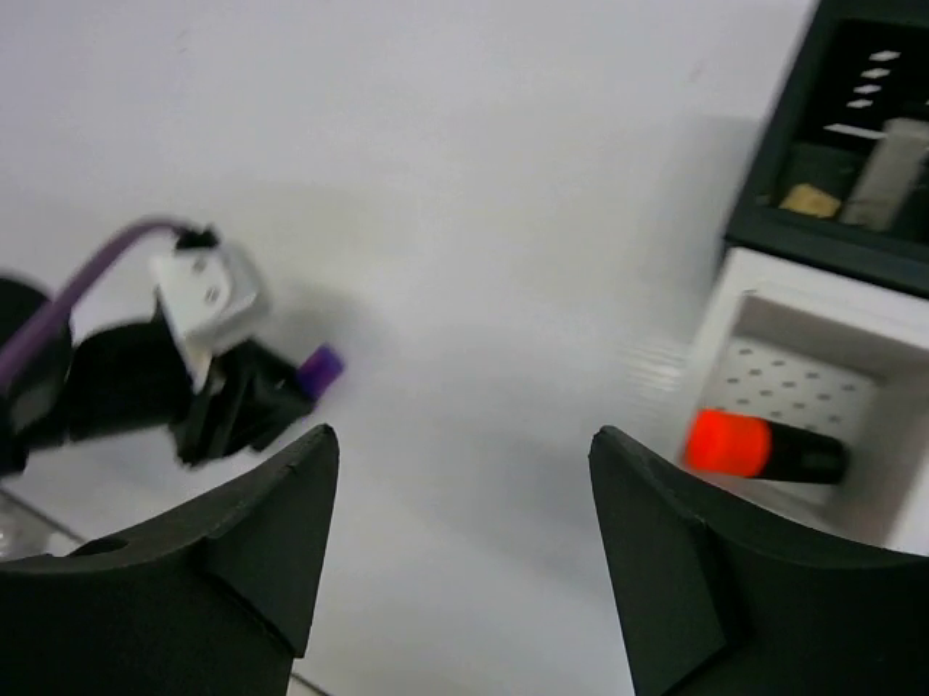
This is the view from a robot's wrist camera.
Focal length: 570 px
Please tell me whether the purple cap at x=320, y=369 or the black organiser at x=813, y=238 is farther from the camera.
the purple cap

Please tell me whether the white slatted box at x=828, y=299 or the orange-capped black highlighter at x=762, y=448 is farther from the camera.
the orange-capped black highlighter

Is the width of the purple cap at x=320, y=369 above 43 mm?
no

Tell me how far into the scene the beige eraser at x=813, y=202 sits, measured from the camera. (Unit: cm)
29.3 cm

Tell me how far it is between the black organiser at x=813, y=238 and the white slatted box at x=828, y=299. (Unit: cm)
2.4 cm

